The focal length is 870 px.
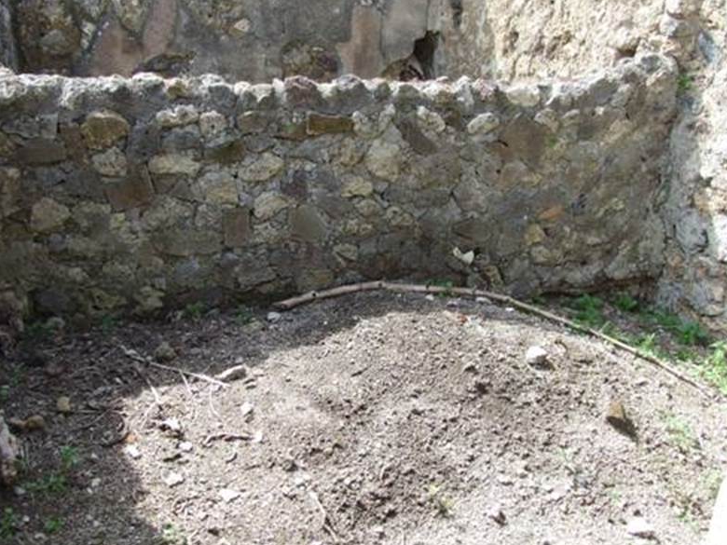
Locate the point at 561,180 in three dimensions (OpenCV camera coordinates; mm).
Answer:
(798, -372, 3514)

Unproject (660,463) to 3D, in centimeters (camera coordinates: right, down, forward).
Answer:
(91, 58, 267)

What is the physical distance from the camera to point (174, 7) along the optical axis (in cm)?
519

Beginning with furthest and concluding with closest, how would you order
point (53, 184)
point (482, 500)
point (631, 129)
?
1. point (631, 129)
2. point (53, 184)
3. point (482, 500)

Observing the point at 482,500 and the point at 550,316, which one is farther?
the point at 550,316

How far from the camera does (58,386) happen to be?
2.77m

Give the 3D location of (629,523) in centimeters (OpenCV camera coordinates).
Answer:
(75, 70, 246)

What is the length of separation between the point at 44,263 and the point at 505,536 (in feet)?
5.98

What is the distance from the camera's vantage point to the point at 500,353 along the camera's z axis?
2.95m

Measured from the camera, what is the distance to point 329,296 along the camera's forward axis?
131 inches

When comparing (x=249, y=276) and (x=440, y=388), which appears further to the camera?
(x=249, y=276)

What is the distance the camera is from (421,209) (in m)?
3.41

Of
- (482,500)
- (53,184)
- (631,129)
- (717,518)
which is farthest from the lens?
(631,129)

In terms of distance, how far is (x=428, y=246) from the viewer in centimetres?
346

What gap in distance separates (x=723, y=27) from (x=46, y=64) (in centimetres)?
368

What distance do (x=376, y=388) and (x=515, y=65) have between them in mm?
2443

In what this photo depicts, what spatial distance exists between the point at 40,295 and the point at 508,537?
182cm

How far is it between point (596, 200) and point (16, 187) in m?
2.24

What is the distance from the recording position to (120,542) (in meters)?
2.17

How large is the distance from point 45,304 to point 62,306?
0.20 feet

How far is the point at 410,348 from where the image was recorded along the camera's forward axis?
115 inches

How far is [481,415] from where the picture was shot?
2.71 meters

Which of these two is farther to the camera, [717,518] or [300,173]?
[300,173]
